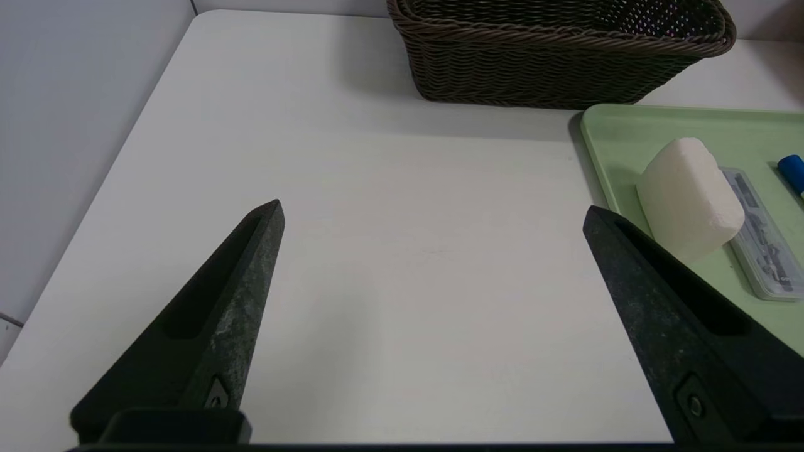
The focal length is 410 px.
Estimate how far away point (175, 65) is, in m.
0.428
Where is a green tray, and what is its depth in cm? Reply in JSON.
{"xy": [749, 139], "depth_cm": 40.6}
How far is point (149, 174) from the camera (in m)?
0.342
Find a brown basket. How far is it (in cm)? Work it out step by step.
Location: (554, 54)
Edges: (407, 54), (720, 54)
Span in the image = 720 - 407 = 313 px
Physical span: about 25.8 cm
Distance = focal length * physical span / span in the image = 410 * 25.8 / 313 = 33.8 cm
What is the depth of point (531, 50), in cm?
33.3
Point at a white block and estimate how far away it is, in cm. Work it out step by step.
Location: (688, 198)
Edges: (658, 153), (714, 250)
Span in the image = sqrt((714 - 658)^2 + (250 - 153)^2) = 112 px
Physical span: about 8.6 cm
Distance = focal length * physical span / span in the image = 410 * 8.6 / 112 = 31.5 cm
